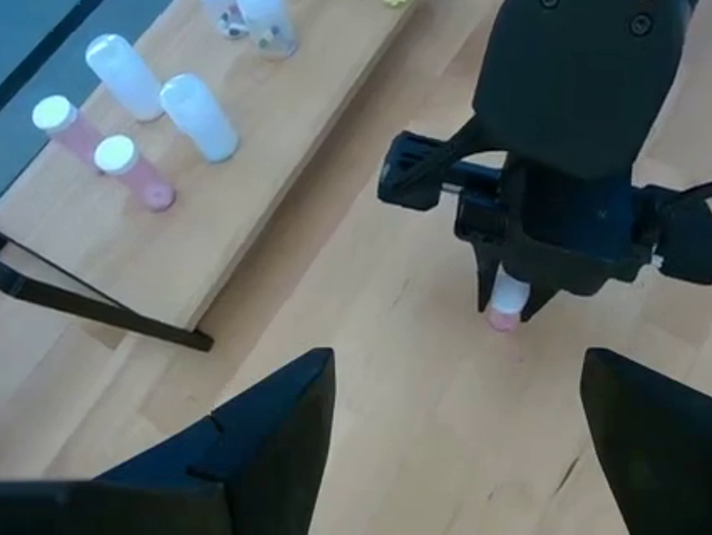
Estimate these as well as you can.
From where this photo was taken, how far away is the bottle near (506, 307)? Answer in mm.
332 mm.
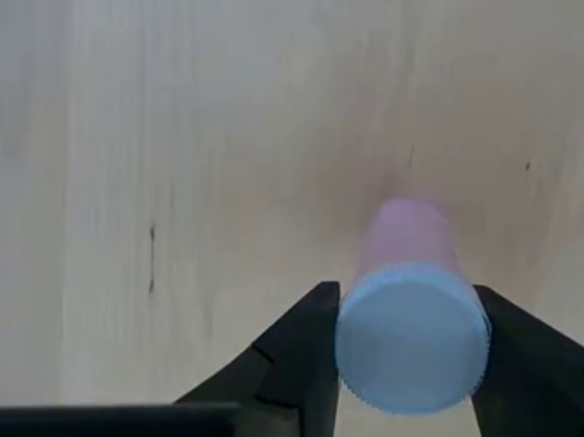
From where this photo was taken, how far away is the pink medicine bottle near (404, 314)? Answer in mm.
82 mm.
